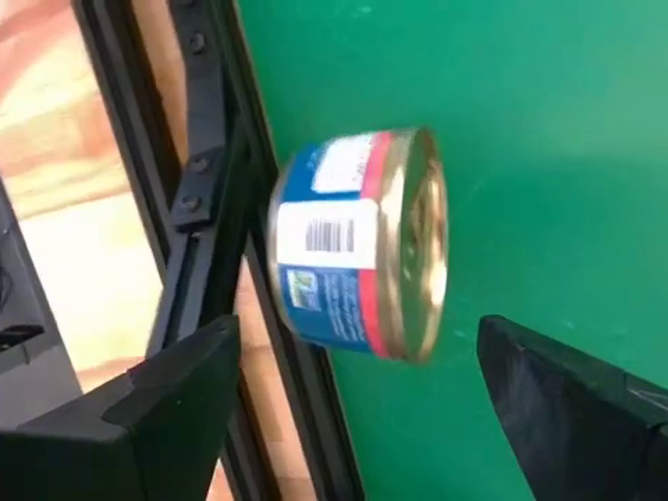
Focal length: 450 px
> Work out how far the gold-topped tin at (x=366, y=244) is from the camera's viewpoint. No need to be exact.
approx. 13 centimeters
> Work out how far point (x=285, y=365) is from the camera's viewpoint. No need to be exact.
approx. 23 centimeters
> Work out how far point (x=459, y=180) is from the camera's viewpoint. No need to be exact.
approx. 20 centimeters
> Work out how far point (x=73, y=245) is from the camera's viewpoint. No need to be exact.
approx. 27 centimeters
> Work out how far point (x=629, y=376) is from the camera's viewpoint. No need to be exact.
approx. 7 centimeters
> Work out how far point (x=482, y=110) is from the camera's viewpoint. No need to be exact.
approx. 19 centimeters
